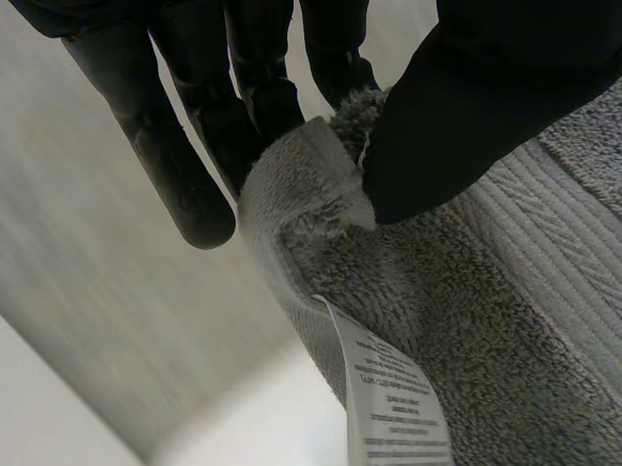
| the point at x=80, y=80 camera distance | 51.0 cm |
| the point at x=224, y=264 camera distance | 56.9 cm |
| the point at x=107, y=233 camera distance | 53.6 cm |
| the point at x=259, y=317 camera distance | 58.7 cm |
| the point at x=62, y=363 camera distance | 54.1 cm |
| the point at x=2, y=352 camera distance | 48.3 cm |
